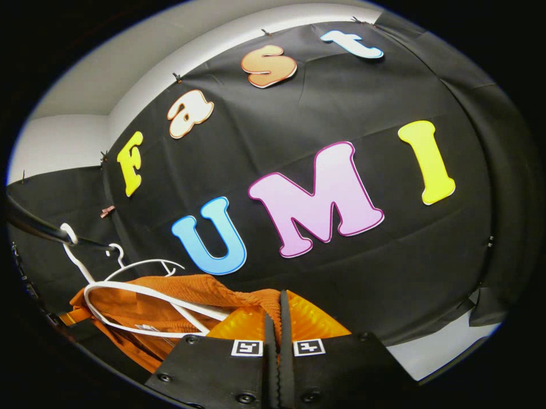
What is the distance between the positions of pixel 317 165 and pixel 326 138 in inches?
3.85

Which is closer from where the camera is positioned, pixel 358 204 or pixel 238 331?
pixel 238 331

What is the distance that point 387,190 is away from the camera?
0.453 meters

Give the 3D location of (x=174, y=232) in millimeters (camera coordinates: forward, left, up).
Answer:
(690, 422, -133)

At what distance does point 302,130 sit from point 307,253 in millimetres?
430

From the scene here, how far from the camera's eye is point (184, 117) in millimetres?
620

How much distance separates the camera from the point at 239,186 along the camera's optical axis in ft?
1.925

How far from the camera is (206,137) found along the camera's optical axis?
603 mm

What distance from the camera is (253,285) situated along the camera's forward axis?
61.2 centimetres

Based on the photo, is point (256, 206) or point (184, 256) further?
point (184, 256)

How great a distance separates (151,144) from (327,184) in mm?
802

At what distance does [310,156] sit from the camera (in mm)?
513

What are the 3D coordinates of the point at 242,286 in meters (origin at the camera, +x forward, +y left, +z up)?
(0.627, 0.118, -0.352)

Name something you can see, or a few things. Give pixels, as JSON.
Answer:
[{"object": "garment", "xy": [161, 307]}]

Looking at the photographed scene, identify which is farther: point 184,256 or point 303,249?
point 184,256

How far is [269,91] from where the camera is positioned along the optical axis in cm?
51.8

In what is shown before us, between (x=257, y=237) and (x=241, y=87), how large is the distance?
625 millimetres

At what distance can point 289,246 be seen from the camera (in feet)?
1.830
